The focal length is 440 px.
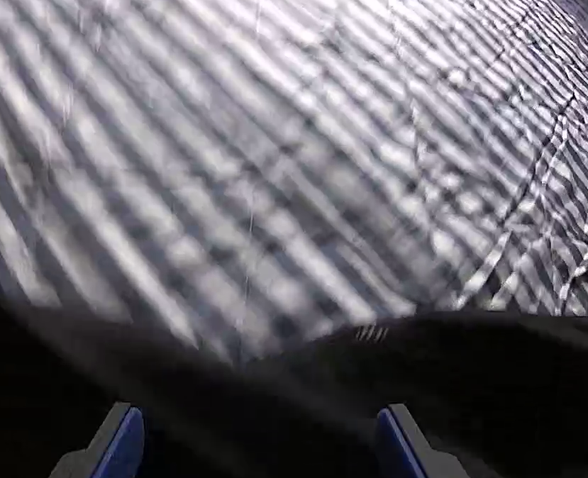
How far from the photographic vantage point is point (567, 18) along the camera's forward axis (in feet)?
1.497

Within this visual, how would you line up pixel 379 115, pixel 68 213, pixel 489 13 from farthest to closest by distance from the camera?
pixel 489 13 > pixel 379 115 > pixel 68 213

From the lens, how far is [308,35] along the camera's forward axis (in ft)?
0.993

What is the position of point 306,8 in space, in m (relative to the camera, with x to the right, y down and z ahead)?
(0.013, -0.188, 0.315)

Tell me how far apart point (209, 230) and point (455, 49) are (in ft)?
0.906

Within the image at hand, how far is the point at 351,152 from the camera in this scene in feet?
0.877

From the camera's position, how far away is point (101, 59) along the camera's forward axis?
0.833ft

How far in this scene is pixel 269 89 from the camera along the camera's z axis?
27.4cm

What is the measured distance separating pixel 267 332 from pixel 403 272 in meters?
0.087

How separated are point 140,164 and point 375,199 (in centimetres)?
13.9

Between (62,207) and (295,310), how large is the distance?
13.9 centimetres

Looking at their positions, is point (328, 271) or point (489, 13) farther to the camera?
point (489, 13)

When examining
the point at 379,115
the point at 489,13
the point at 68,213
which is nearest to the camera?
the point at 68,213

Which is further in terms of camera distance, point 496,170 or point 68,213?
point 496,170

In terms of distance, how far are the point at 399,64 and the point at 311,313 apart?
21.2 cm

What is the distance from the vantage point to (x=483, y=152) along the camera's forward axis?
0.295 meters

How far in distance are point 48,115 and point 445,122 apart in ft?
0.888

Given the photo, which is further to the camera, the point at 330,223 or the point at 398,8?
the point at 398,8

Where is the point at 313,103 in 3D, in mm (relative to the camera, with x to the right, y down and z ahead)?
(14, -90, 276)

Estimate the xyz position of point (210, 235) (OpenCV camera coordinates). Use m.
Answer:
(-0.044, -0.002, 0.228)

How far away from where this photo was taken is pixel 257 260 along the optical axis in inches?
8.99

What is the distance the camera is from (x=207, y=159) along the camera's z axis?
0.801 ft

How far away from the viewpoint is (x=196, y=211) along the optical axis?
0.758 ft
